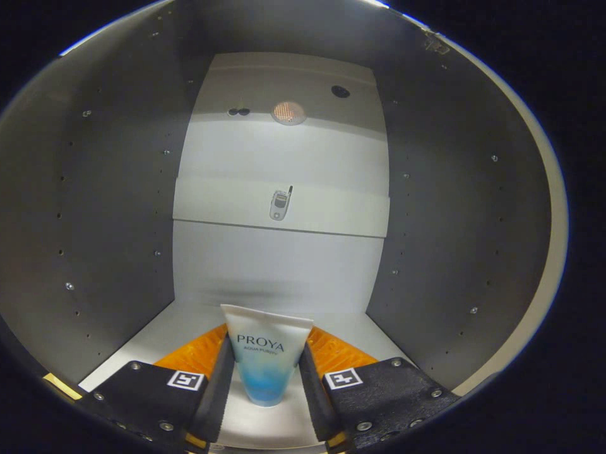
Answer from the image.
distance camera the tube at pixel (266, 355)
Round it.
10 cm
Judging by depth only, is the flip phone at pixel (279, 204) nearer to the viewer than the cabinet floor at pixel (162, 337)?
No
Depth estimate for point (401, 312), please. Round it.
24 cm
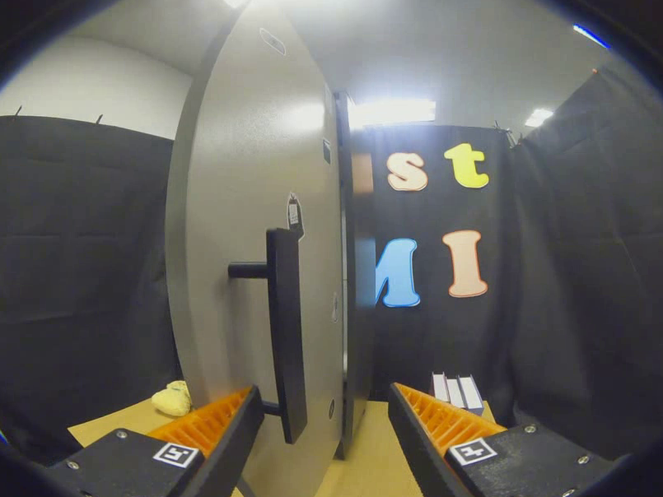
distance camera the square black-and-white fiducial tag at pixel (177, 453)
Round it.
5 cm
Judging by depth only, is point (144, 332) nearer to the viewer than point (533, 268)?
No
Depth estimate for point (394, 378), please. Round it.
94 cm
